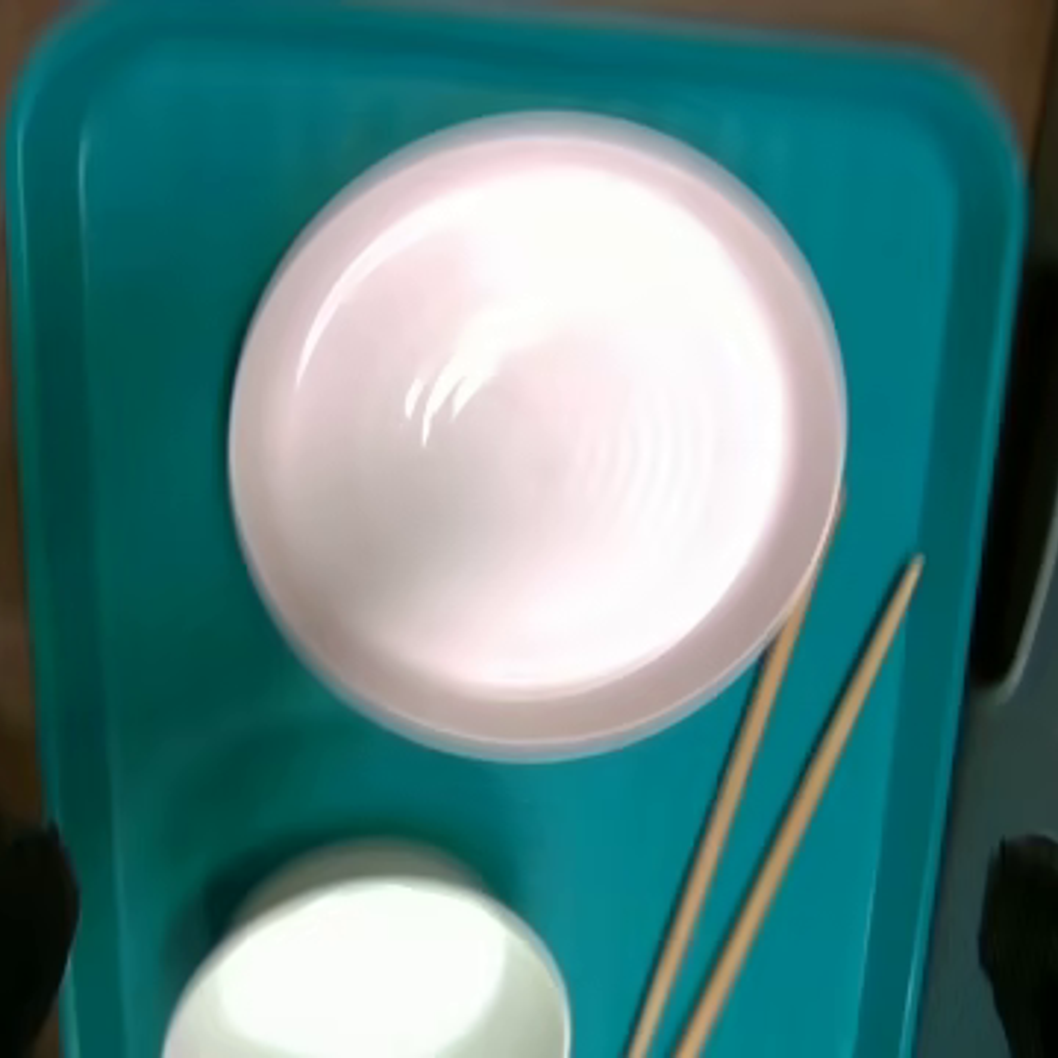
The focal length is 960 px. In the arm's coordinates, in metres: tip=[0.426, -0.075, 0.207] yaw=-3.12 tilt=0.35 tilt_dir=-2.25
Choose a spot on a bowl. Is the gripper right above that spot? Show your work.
Bowl: at (539, 430)
Going straight down, the gripper lands at: (378, 516)
Error right in the picture: about 0.050 m
Error up in the picture: about 0.026 m
Picture right, in the arm's axes = (cos(yaw), sin(yaw)) = (cos(-3.12), sin(-3.12)) = (-1.000, -0.022)
Picture up, in the arm's axes = (-sin(yaw), cos(yaw)) = (0.022, -1.000)
Move = error right * picture right + error up * picture up = 0.050 * (-1.000, -0.022) + 0.026 * (0.022, -1.000) = (-0.049, -0.027) m
New position = tip + move = (0.426, -0.075) + (-0.049, -0.027) = (0.377, -0.102) m
Length of the move = sqrt((-0.049)^2 + (-0.027)^2) = 0.056 m
Lined up (within 0.02 m)? 0.056 >= 0.02, so no
